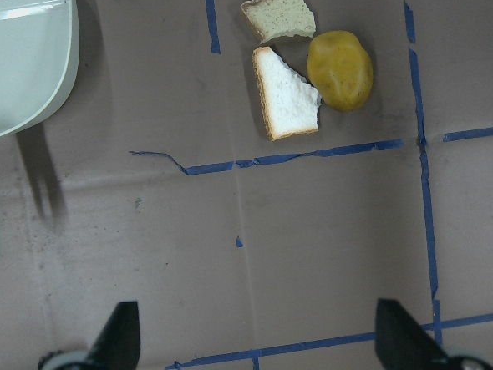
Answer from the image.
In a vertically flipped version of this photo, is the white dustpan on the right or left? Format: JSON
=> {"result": "left"}
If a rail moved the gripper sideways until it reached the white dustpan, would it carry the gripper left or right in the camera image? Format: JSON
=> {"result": "left"}
